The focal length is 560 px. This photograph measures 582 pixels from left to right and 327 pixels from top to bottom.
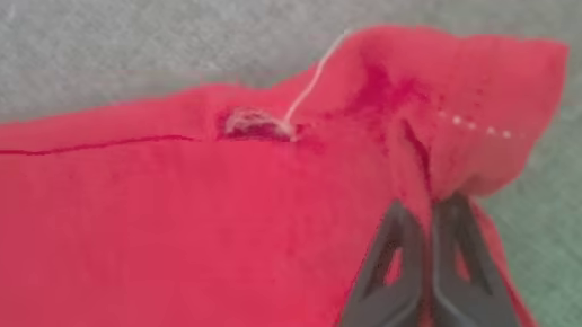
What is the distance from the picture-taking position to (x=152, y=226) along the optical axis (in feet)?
0.465

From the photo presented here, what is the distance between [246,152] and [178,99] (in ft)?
0.074

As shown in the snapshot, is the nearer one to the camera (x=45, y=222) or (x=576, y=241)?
(x=576, y=241)

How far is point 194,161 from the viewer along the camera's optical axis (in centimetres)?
13.9

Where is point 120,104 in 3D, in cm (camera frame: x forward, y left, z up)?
(15.8, 4.4, 1.6)

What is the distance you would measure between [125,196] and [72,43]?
0.161ft

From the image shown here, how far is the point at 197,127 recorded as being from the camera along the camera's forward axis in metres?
0.139

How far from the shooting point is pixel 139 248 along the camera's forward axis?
142mm

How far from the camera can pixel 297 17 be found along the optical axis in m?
0.142

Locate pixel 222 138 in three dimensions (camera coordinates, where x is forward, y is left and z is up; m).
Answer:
(0.137, 0.015, 0.006)

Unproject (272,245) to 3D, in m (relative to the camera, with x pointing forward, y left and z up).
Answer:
(0.132, 0.004, -0.018)

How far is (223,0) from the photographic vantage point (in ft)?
0.488

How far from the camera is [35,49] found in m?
0.167

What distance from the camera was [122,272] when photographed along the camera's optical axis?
14.4cm

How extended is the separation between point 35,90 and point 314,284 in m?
0.096

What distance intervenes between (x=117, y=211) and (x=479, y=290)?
0.315 feet

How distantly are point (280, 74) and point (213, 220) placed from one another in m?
0.039

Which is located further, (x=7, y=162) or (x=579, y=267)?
(x=7, y=162)

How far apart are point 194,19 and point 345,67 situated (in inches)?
2.00

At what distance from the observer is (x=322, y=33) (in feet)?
0.459
